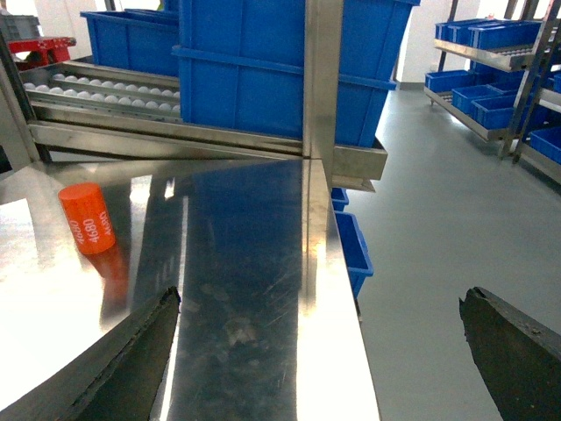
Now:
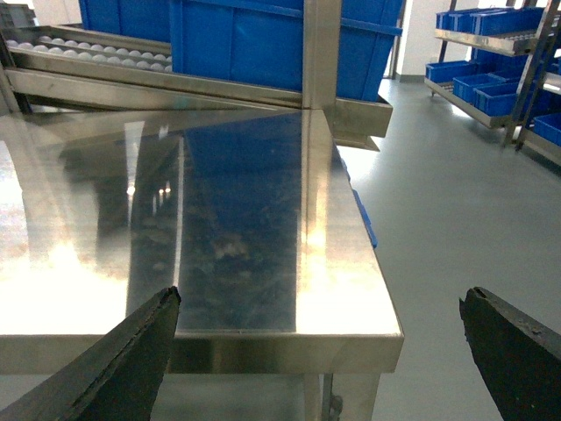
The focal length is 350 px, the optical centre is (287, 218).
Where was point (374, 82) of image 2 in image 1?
[370, 129]
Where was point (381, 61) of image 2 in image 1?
[377, 111]
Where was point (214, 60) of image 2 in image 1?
[220, 109]
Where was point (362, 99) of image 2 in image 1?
[359, 145]
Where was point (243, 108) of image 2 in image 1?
[247, 156]
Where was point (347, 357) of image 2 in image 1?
out of view
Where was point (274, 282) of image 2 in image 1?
[279, 372]
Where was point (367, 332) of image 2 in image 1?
out of view
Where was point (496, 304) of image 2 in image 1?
on the gripper
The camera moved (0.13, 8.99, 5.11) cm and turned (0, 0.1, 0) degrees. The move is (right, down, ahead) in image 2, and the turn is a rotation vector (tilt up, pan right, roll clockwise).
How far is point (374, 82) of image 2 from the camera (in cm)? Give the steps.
In image 1: (370, 129)
Lens distortion: small
Corrected for the turn = (370, 129) rotated by (0, -0.1, 0) degrees = (369, 129)
Parallax in y = 129 - 82 = 47 px
Pixels from centre = 129 - 218 = -89 px
Depth = (focal length · move down - pixels from centre · move ahead) / parallax = (350 · 8.99 - (-89) · 5.11) / 47 = (3146.5 - (-454.79)) / 47 = 3601.29 / 47 = 76.6 cm
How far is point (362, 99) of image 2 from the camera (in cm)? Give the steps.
In image 1: (359, 145)
Lens distortion: small
Corrected for the turn = (359, 145) rotated by (0, -0.1, 0) degrees = (358, 145)
Parallax in y = 145 - 99 = 46 px
Pixels from centre = 145 - 218 = -73 px
Depth = (focal length · move down - pixels from centre · move ahead) / parallax = (350 · 8.99 - (-73) · 5.11) / 46 = (3146.5 - (-373.03)) / 46 = 3519.53 / 46 = 76.5 cm
